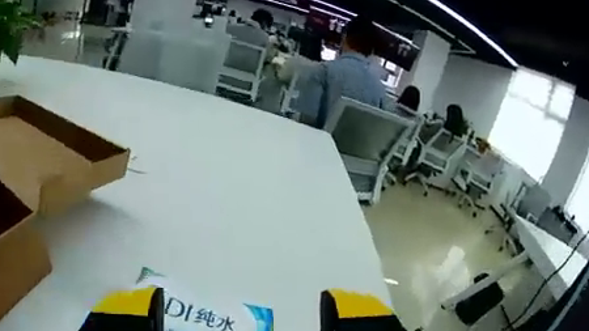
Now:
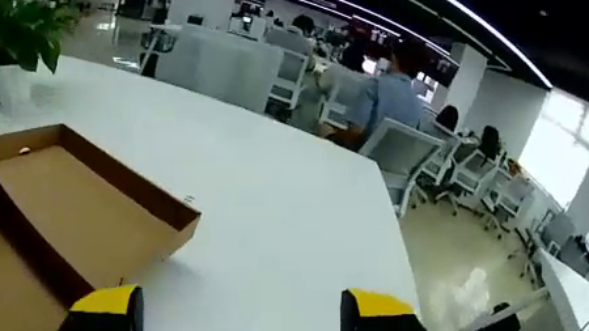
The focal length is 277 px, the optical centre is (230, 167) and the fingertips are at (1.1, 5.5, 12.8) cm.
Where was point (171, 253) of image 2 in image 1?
[102, 185]
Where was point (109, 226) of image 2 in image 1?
[50, 168]
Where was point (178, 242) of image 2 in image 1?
[109, 175]
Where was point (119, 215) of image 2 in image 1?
[63, 161]
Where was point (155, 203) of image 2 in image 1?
[94, 150]
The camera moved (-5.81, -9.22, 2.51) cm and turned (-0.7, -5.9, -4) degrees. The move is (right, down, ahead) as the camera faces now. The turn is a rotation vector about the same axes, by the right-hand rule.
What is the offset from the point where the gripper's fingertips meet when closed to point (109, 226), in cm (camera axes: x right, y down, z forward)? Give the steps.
In image 1: (50, 168)
Lens distortion: too large to triangulate
Depth by eye ≈ 31.2 cm
Right of the camera ≈ -14.9 cm
Down from the camera ≈ 7.4 cm
Offset = (right, down, depth) − fingertips = (-14.9, 7.4, 31.2) − (1.1, 5.5, 12.8) = (-16.0, 1.9, 18.4) cm
Would closing now pinch that exact spot? no
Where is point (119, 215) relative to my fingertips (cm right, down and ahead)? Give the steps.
In image 1: (63, 161)
Lens distortion: too large to triangulate
Depth by eye ≈ 33.9 cm
Right of the camera ≈ -14.5 cm
Down from the camera ≈ 6.3 cm
Offset = (right, down, depth) − fingertips = (-14.5, 6.3, 33.9) − (1.1, 5.5, 12.8) = (-15.6, 0.8, 21.1) cm
Would closing now pinch that exact spot? no
